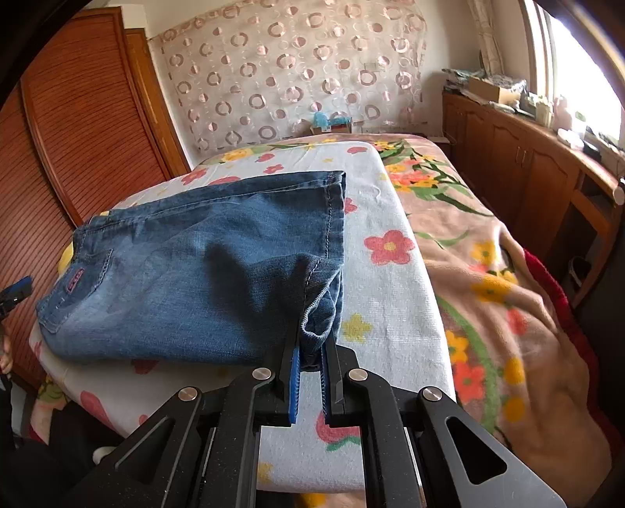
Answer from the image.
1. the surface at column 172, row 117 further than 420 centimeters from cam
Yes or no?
No.
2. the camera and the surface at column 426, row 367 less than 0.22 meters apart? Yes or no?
Yes.
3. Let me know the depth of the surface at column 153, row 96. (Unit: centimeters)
142 centimeters.
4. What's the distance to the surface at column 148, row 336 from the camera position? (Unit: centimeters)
13 centimeters.
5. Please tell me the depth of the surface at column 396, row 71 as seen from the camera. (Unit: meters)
1.35 meters.
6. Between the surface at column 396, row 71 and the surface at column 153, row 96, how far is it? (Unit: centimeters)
207 centimeters.
